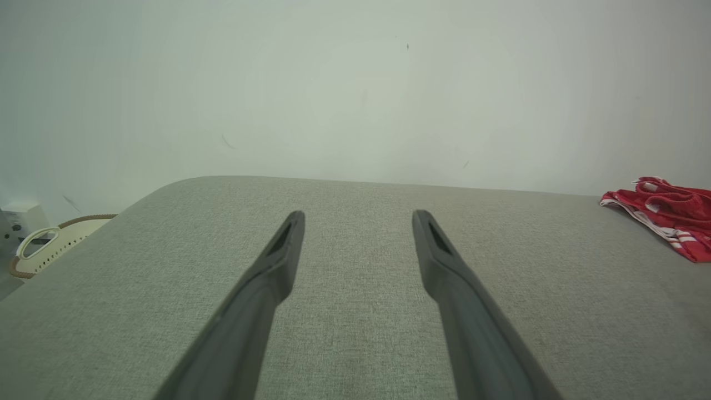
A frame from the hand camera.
[request] How much farther away does point 204,76 sit than point 98,295?
a. 66.6 centimeters b. 98.7 centimeters c. 30.3 centimeters d. 44.9 centimeters
[reply] c
[request] In terms of distance to the camera, which is greater: point 543,21 or point 530,144?
a. point 530,144 b. point 543,21
[reply] a
[request] Estimate depth: point 626,169.
a. 62.8 centimeters b. 132.9 centimeters
[reply] a
[request] i need the depth for point 425,50
a. 28.8 centimeters b. 51.8 centimeters
[reply] b
[request] How far does point 386,221 lie from the point of view of this shot?
a. 33.6 centimeters b. 18.9 centimeters
[reply] a
